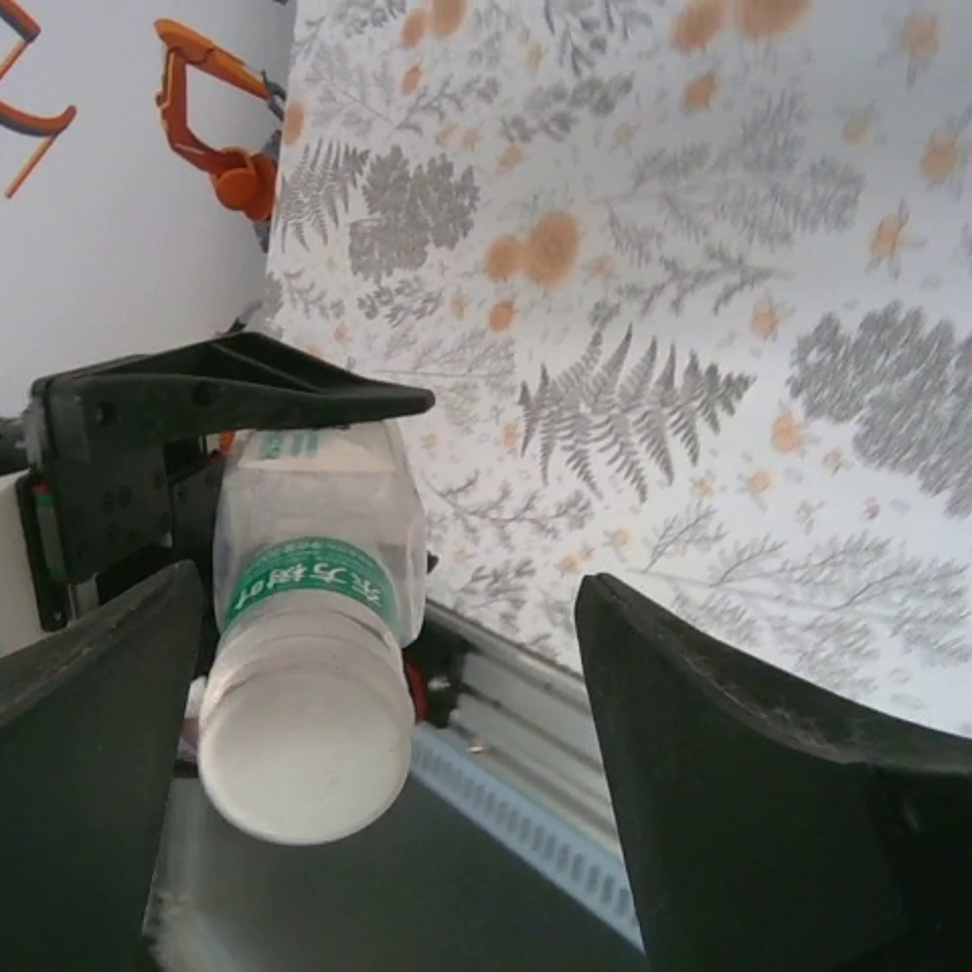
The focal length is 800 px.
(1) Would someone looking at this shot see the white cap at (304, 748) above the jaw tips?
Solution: no
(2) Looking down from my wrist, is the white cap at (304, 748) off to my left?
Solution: yes
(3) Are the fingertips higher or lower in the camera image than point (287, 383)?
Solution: lower
